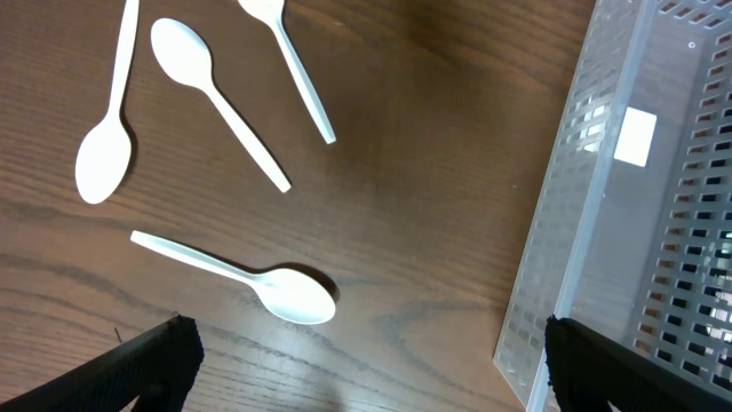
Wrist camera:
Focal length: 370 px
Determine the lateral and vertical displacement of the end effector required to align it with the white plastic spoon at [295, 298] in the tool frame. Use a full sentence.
The sideways and vertical offset from the gripper's axis to the white plastic spoon at [295, 298] is 5.7 centimetres left and 11.9 centimetres down.
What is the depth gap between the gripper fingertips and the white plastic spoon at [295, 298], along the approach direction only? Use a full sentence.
The along-axis distance from the fingertips to the white plastic spoon at [295, 298] works out to 15.8 centimetres.
